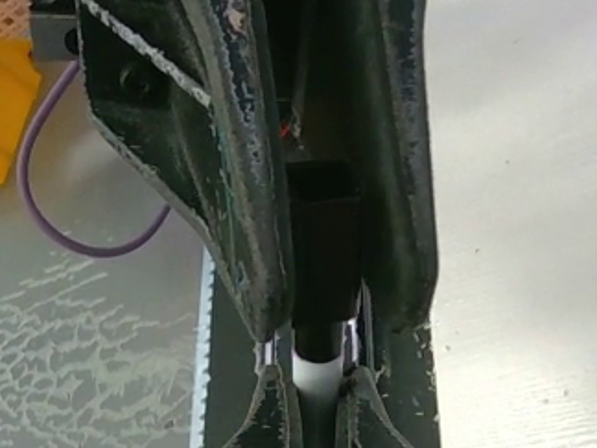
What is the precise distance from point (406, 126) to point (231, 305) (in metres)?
0.404

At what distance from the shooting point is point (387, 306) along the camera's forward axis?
0.106 m

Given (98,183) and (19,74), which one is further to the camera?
(19,74)

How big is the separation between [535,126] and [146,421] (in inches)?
12.58

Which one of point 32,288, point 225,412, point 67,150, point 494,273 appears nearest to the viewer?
point 494,273

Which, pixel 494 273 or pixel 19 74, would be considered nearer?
pixel 494 273

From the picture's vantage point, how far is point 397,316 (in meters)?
0.104

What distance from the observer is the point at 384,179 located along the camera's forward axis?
0.104 meters

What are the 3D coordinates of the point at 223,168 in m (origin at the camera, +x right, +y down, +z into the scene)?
(-0.011, -0.008, 0.110)

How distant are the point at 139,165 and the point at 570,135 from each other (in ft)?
1.101

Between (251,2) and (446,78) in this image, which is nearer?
(251,2)

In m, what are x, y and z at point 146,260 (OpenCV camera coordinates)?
(-0.120, 0.030, 0.579)

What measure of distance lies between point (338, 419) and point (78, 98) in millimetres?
735

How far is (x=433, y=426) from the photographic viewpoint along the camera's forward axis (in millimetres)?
385

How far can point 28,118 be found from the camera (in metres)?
0.818

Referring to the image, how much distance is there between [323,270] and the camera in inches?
4.37

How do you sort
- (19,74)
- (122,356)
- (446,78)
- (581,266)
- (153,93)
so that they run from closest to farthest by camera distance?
1. (153,93)
2. (581,266)
3. (446,78)
4. (122,356)
5. (19,74)

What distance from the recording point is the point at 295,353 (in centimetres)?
12.0

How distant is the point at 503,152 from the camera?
1.420ft

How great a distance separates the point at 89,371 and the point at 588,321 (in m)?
0.373

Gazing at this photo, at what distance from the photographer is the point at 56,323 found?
609mm

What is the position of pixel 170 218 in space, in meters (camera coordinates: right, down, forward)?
(-0.102, -0.003, 0.588)
